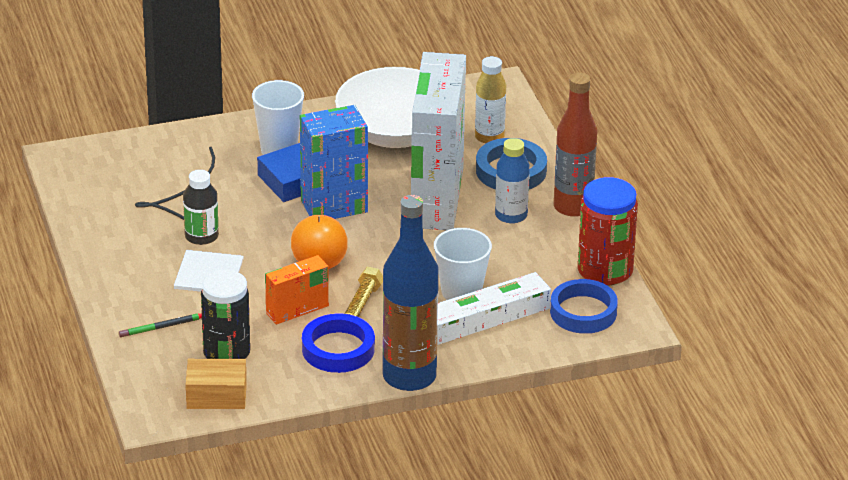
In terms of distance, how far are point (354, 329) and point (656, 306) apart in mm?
442

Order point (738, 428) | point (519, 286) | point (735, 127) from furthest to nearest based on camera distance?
point (735, 127), point (738, 428), point (519, 286)

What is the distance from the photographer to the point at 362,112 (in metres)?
4.749

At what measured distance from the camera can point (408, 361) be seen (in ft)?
13.777

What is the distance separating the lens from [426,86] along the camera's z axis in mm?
4455

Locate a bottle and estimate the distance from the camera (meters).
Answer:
(490, 102), 4.660 meters

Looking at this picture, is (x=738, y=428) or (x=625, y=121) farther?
(x=625, y=121)

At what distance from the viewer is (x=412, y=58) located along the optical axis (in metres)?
6.515

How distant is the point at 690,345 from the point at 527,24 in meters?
1.139

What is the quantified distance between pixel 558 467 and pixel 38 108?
1.531 m

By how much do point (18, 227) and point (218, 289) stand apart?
6.202 ft

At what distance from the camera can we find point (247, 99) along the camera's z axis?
6.384m

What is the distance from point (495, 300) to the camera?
4336 mm

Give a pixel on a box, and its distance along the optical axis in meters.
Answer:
(438, 137), 4.426 meters

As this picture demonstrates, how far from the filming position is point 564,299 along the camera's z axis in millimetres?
4396

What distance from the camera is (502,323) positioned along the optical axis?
4.351 meters

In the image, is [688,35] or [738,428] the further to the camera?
[688,35]

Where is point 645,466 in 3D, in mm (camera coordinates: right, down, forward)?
(400, 409, 5474)

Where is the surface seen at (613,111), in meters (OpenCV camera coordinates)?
(0.398, -0.270, 6.366)
